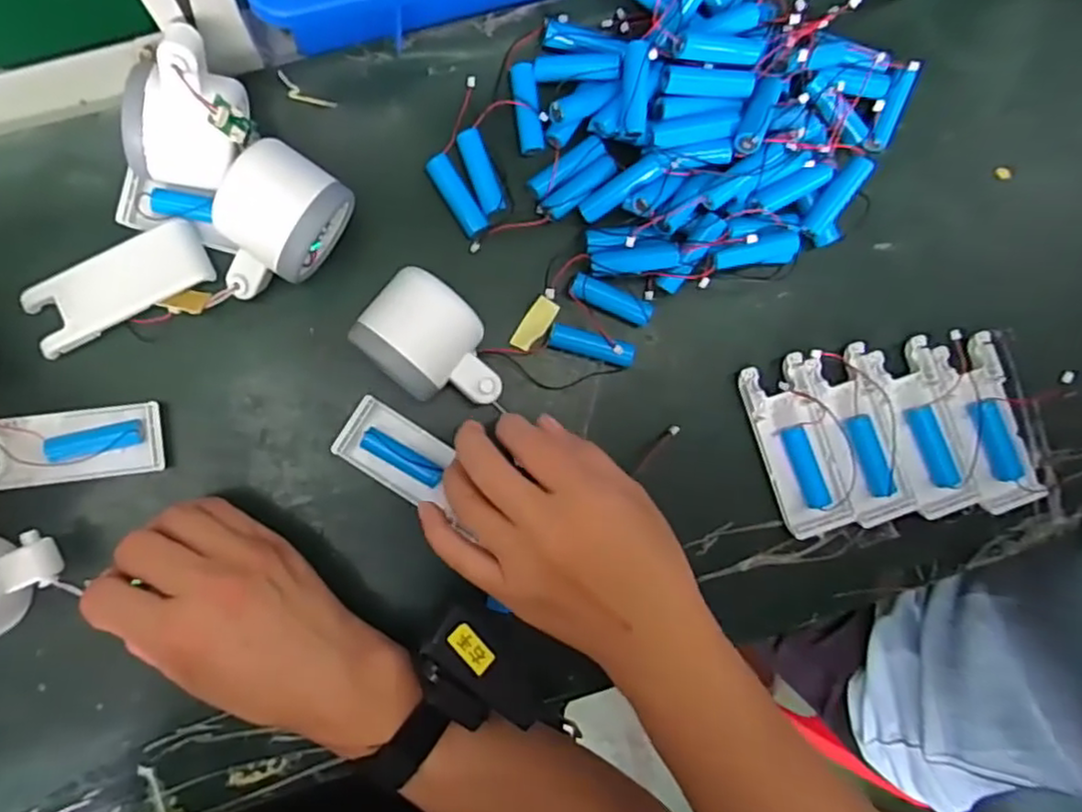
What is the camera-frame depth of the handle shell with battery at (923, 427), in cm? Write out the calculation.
Edges: (906, 342), (974, 506)
Actual size parallel to the image plane ≈ 10.5 cm
Size in pixels = √((974 − 906)² + (506 − 342)²) = 178 px
Focal length ≈ 690 px
Distance = focal length × actual size / size in pixels = 690 × 10.5 / 178 = 40.7 cm
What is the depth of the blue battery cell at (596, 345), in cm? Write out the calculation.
Edges: (548, 333), (634, 359)
Actual size parallel to the image plane ≈ 5.2 cm
Size in pixels = √((634 − 548)² + (359 − 333)²) = 90 px
Distance = focal length × actual size / size in pixels = 690 × 5.2 / 90 = 39.9 cm
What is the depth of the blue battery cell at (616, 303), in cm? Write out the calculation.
Edges: (571, 282), (651, 318)
Actual size parallel to the image plane ≈ 5.2 cm
Size in pixels = √((651 − 571)² + (318 − 282)²) = 88 px
Distance = focal length × actual size / size in pixels = 690 × 5.2 / 88 = 40.8 cm
